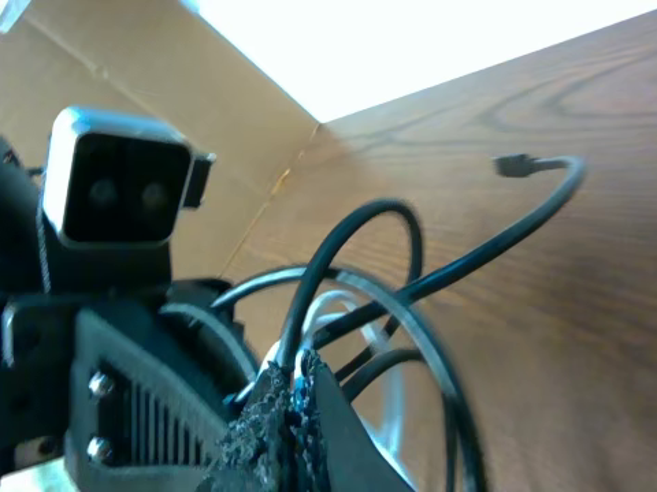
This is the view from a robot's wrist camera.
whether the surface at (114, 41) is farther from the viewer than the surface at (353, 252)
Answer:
Yes.
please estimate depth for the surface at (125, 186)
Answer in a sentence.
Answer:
From where the picture was taken, the surface at (125, 186) is about 14 cm away.
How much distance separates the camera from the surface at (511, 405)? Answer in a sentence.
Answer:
The surface at (511, 405) has a depth from the camera of 33 cm.
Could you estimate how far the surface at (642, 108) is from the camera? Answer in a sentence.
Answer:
Relative to the camera, the surface at (642, 108) sits at a depth of 39 cm.
